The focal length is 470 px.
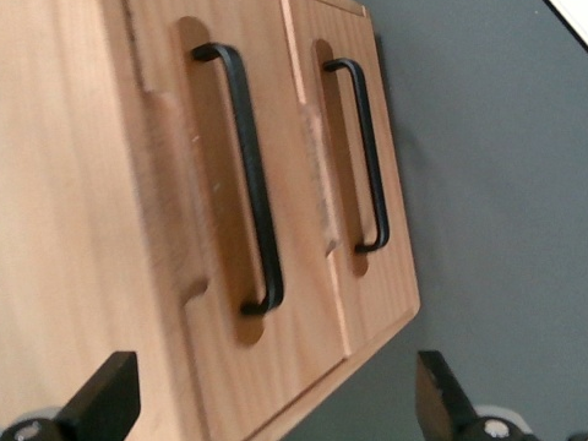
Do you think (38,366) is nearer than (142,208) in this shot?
No

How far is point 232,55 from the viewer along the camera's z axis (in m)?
0.278

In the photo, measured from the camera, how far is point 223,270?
0.294m

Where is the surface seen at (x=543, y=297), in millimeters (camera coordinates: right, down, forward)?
(246, 76, 462)

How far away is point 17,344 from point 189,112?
231 mm

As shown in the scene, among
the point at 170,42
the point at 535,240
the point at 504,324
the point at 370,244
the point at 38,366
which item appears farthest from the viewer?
the point at 504,324

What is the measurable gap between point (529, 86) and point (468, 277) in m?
0.203

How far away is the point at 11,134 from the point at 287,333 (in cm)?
23.2

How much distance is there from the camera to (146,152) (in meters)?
0.255

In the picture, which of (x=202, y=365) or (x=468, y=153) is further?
(x=468, y=153)

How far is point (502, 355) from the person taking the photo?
0.497m

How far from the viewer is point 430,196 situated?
51.0cm

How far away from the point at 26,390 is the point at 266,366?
7.69 inches

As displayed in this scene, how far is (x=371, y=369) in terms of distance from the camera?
0.598m

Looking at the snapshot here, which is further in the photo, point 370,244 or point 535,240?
point 535,240

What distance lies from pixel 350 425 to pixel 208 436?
408 millimetres

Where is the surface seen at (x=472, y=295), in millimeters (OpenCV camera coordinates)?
(190, 80, 504)

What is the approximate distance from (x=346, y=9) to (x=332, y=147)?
0.502ft

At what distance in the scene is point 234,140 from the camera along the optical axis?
310 millimetres

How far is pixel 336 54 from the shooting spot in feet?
1.379

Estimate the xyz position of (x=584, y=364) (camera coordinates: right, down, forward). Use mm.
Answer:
(280, 139, 452)

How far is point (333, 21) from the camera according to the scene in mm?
424

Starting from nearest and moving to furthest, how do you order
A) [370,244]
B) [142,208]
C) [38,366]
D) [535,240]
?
[142,208] < [38,366] < [370,244] < [535,240]
